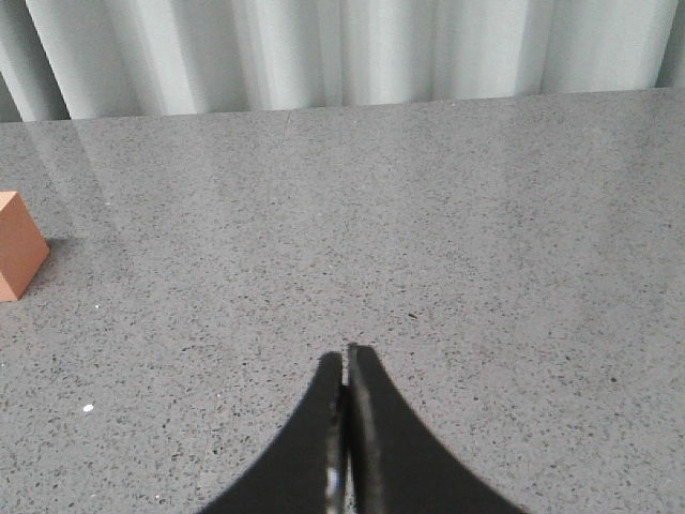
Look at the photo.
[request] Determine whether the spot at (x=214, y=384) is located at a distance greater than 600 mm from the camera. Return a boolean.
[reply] False
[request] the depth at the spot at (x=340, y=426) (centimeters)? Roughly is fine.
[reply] Estimated at 8 cm.
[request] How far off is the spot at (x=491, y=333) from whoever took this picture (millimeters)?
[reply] The spot at (x=491, y=333) sits about 349 mm away.
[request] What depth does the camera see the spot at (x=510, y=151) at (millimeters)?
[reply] I'd say 537 mm.
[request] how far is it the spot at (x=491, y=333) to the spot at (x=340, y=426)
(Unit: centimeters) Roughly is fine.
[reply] It's about 28 cm.
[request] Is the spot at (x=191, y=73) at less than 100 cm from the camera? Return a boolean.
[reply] True
